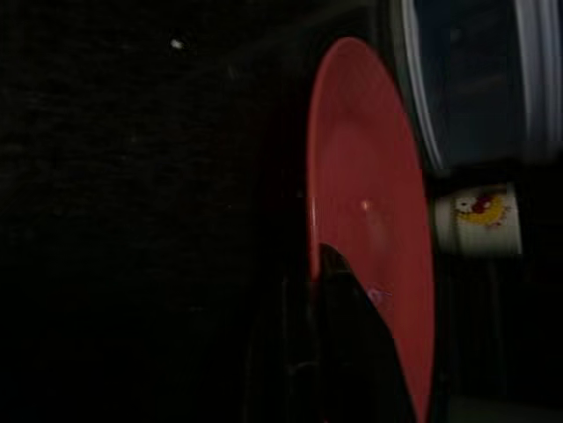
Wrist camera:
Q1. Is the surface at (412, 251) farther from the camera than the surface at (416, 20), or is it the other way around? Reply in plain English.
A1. Between the surface at (412, 251) and the surface at (416, 20), the object deeper in the scene is the surface at (416, 20).

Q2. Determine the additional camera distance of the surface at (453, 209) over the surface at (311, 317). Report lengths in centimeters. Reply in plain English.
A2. Behind the surface at (311, 317), at a greater camera distance, sits the surface at (453, 209), by 29.5 cm.

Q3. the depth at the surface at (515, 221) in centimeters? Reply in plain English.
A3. The surface at (515, 221) sits 34.1 cm from the camera.

